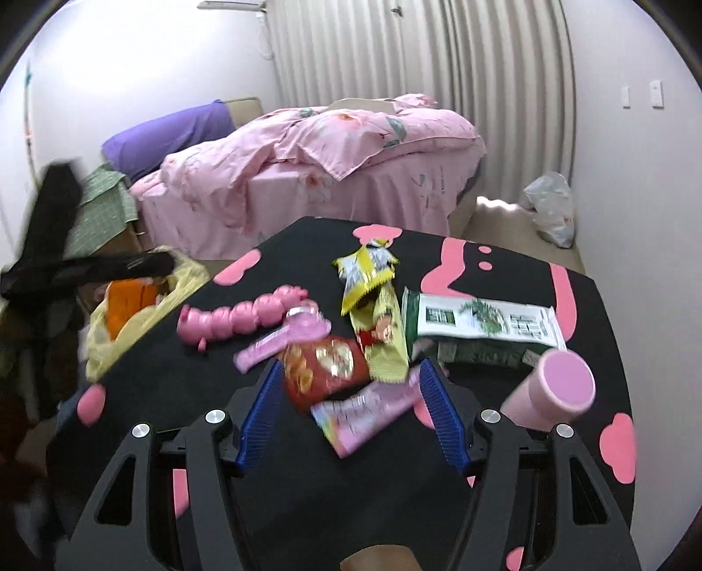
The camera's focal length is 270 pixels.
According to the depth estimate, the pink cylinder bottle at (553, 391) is five inches from the camera.
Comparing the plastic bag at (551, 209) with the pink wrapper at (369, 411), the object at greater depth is the plastic bag.
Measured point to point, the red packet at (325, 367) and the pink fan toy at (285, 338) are three inches apart.
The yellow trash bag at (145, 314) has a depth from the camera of eleven inches.
